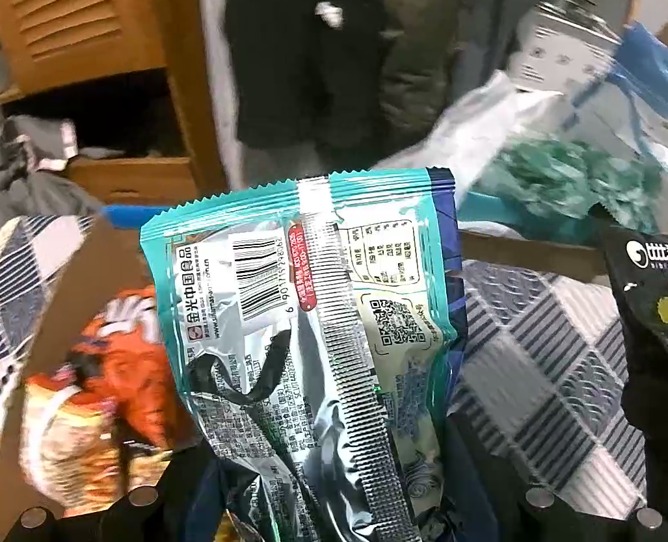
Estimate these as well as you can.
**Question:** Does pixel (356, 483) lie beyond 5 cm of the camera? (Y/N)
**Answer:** Y.

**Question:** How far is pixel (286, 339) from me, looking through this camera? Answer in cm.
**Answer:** 10.3 cm.

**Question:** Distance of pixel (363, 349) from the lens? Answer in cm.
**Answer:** 10.1 cm.

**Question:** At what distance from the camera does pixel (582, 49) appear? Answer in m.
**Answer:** 0.513 m.

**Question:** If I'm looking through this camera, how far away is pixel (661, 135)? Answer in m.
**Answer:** 0.347 m.

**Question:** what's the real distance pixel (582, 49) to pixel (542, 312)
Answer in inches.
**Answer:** 20.3 in.

